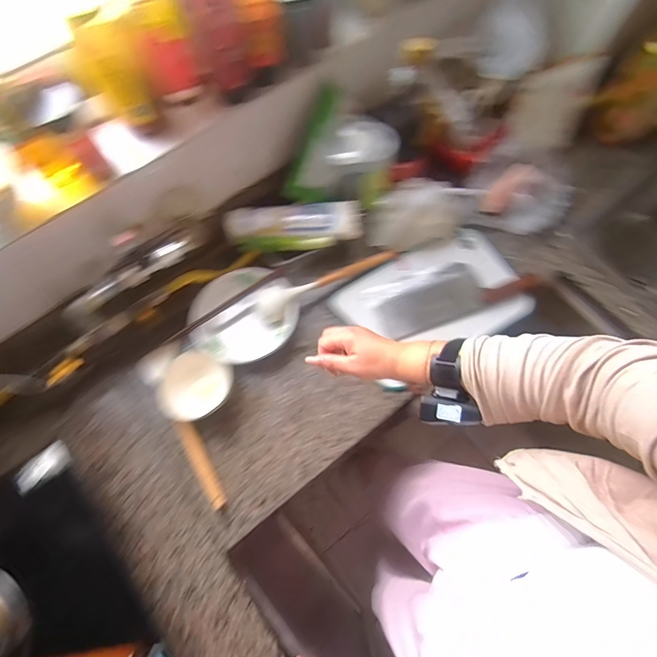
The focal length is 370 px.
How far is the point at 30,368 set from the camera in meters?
0.615

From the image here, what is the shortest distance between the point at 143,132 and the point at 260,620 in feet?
2.515

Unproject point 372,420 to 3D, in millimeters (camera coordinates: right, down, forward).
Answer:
(78, 164, 664)

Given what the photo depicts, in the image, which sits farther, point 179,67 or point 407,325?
point 407,325

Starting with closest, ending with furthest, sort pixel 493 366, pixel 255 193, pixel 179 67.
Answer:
pixel 493 366
pixel 179 67
pixel 255 193

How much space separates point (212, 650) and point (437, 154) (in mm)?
965

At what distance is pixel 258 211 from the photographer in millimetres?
702

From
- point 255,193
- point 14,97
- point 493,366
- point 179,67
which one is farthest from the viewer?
point 255,193

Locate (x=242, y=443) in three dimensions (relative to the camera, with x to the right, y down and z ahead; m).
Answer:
(-0.151, 0.203, 0.654)

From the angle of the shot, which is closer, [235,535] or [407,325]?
[235,535]

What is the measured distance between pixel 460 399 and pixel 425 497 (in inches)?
11.60

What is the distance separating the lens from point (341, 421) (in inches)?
26.22

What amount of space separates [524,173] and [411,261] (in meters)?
0.299

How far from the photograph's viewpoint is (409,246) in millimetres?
757

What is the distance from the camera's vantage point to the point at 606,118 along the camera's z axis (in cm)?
80.6

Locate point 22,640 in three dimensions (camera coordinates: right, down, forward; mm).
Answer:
(-387, 395, 470)

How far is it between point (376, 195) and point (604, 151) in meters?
0.572

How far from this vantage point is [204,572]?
0.582 m

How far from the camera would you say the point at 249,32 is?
53.0 centimetres

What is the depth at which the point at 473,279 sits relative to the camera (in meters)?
0.738

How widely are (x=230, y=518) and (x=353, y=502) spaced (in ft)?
2.617

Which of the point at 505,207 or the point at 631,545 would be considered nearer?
the point at 631,545

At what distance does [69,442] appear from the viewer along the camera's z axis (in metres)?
0.663
